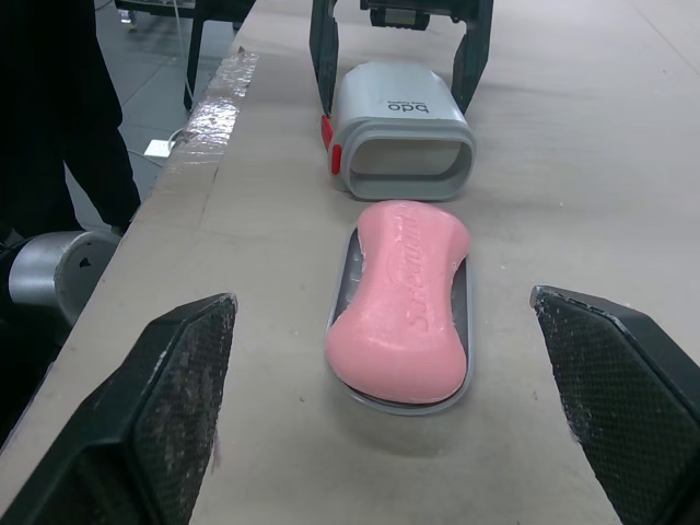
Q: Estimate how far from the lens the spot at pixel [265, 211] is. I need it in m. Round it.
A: Around 0.23 metres
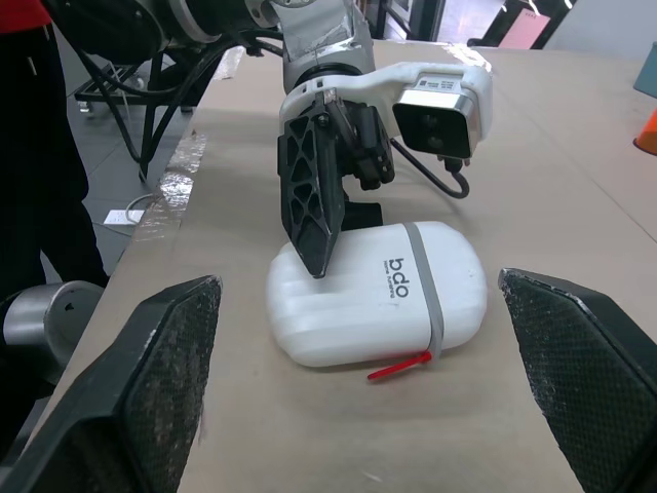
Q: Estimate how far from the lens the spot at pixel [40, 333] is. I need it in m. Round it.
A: Around 0.34 metres
